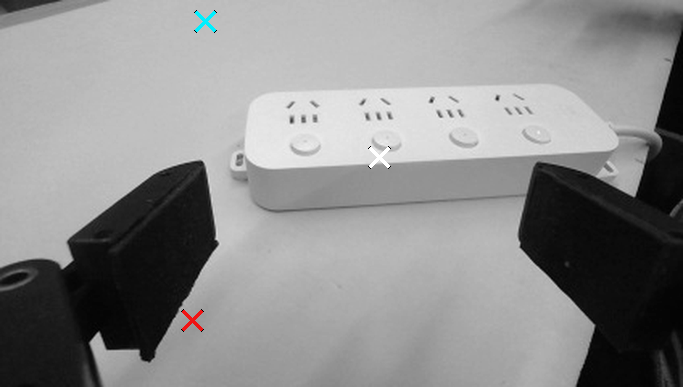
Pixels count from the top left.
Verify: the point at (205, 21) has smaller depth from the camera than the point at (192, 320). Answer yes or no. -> no
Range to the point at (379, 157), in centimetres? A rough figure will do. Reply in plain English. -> The distance from the camera to the point at (379, 157) comes out to 18 cm.
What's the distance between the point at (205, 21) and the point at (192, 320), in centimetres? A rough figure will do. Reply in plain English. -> The 3D distance between the point at (205, 21) and the point at (192, 320) comes to 33 cm.
